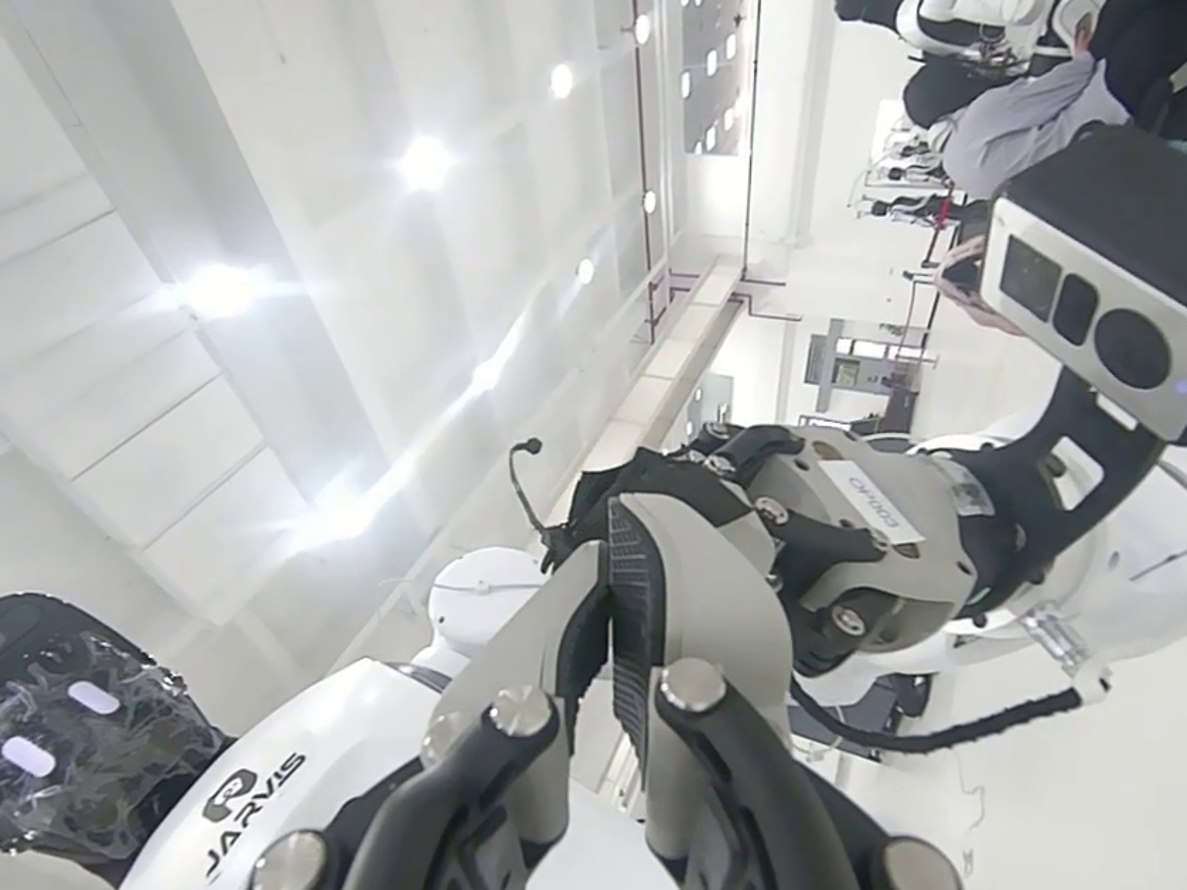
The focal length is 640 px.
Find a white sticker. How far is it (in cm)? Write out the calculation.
Location: (890, 525)
Opposite edges: (832, 461), (905, 542)
Size in pixels = √((905 − 832)² + (542 − 461)²) = 109 px
True size ≈ 3.3 cm
Depth = focal length × true size / size in pixels = 640 × 3.3 / 109 = 19.4 cm
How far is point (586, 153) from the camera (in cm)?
515.6
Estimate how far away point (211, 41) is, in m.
2.814
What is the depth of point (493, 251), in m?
4.576
